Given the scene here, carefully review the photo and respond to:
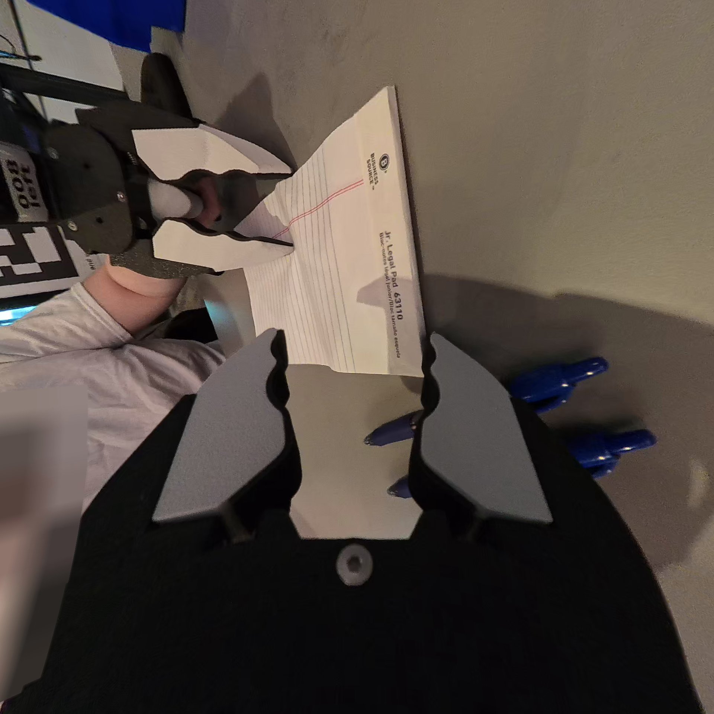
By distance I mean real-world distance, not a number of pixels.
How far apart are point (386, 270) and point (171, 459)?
0.407ft

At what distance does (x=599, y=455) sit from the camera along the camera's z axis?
0.317ft

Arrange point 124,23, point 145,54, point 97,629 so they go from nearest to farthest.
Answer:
point 97,629 < point 124,23 < point 145,54

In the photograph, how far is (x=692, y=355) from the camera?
8.2 centimetres

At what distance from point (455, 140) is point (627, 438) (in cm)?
11.9

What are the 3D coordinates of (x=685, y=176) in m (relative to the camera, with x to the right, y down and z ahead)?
(0.082, -0.045, 0.075)

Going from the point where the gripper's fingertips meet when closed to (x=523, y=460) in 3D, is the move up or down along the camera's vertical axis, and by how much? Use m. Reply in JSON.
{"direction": "down", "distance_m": 0.035}

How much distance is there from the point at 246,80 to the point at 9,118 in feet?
6.149

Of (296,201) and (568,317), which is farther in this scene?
(296,201)

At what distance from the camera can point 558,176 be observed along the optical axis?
3.68 inches

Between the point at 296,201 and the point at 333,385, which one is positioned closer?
the point at 296,201

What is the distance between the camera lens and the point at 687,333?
82 millimetres

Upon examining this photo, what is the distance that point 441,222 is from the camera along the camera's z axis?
12.7 cm

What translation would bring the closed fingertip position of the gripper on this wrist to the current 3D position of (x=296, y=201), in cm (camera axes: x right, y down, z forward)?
(-4.0, -9.4, 5.7)

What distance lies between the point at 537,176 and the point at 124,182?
227mm

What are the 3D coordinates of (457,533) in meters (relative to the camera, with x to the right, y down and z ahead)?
(0.023, 0.040, 0.068)

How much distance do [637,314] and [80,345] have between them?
0.606 meters

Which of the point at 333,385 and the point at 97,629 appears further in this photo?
the point at 333,385

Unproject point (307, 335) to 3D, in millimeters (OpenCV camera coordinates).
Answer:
(-39, -17, 236)

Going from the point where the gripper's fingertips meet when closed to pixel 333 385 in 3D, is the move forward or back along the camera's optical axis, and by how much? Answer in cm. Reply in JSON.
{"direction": "forward", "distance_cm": 8.5}

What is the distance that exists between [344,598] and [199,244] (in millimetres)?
218

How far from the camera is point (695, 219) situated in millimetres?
75

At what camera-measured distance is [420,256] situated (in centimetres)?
14.0

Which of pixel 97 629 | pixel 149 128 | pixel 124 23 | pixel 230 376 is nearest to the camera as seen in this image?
pixel 97 629

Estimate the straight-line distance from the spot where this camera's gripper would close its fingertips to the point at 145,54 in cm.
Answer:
47.3

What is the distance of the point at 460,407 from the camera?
0.085m

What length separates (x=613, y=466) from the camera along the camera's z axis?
3.86 inches
